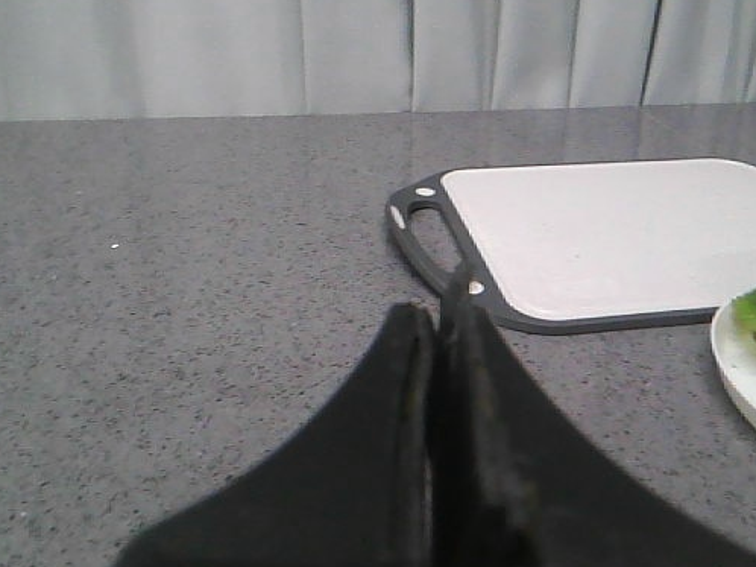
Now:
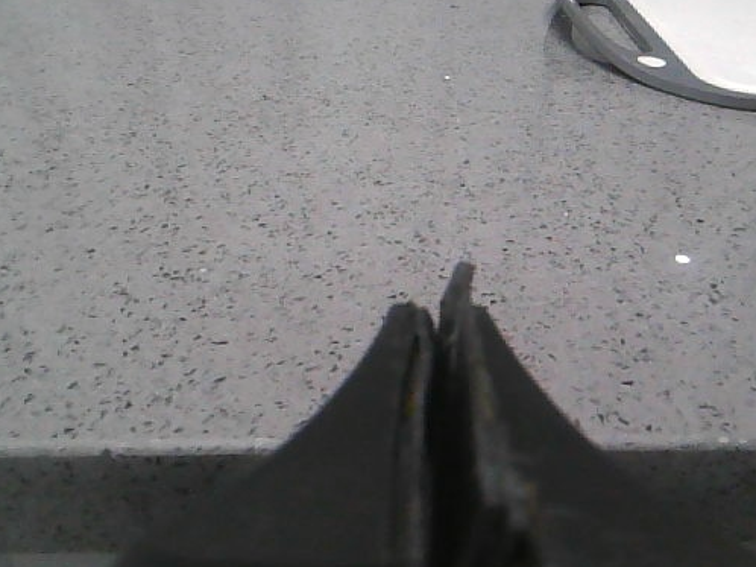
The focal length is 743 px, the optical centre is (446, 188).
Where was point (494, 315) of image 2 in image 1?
out of view
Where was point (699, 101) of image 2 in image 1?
[509, 328]
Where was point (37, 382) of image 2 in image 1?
out of view
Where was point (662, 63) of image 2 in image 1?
[480, 287]
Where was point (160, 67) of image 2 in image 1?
[15, 349]
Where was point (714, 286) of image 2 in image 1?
hidden
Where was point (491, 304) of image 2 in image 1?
out of view
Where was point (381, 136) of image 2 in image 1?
[232, 414]
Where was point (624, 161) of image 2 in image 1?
hidden
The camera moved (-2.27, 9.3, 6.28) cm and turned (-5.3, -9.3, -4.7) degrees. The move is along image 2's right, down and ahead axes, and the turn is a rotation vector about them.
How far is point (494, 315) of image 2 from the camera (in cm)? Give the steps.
In image 1: out of view, so can't triangulate
Depth by eye: about 22.4 cm
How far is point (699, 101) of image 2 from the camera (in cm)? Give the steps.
In image 1: (509, 328)
Lens distortion: small
Without the rotation = (509, 328) rotated by (5.3, 9.3, 4.7) degrees = (622, 270)
Parallax in y = 270 - 101 = 169 px
Pixels from centre = 270 - 188 = 82 px
Depth = (focal length * move down - pixels from centre * move ahead) / parallax = (743 * 9.3 - 82 * 6.28) / 169 = (6909.9 - 514.96) / 169 = 6394.94 / 169 = 37.8 cm
